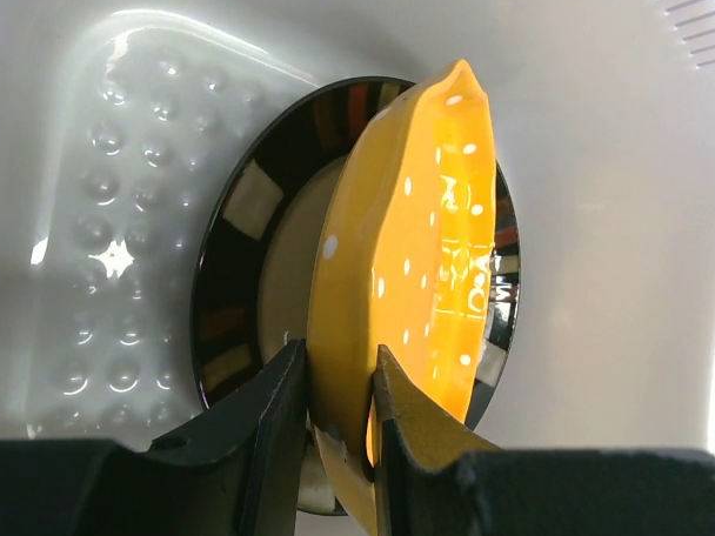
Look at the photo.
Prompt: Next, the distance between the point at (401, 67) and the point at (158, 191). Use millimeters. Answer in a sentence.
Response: The actual distance between the point at (401, 67) and the point at (158, 191) is close to 131 mm.

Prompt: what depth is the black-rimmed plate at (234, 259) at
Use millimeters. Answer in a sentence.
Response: The black-rimmed plate at (234, 259) sits 182 mm from the camera.

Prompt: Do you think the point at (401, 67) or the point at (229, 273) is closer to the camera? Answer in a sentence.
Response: Comparing the point at (401, 67) with the point at (229, 273), the nearer to the camera is the point at (229, 273).

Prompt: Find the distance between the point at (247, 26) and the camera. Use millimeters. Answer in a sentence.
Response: The point at (247, 26) has a depth from the camera of 196 mm.

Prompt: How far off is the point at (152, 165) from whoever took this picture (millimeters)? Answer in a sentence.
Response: Along the camera's viewing axis, the point at (152, 165) is 184 mm out.

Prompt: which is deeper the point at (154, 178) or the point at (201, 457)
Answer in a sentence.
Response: Of the point at (154, 178) and the point at (201, 457), the more remote from the camera is the point at (154, 178).

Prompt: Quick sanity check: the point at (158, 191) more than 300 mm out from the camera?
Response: No.

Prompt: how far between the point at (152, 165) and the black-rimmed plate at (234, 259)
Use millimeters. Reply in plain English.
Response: Straight-line distance, the point at (152, 165) to the black-rimmed plate at (234, 259): 50 mm.

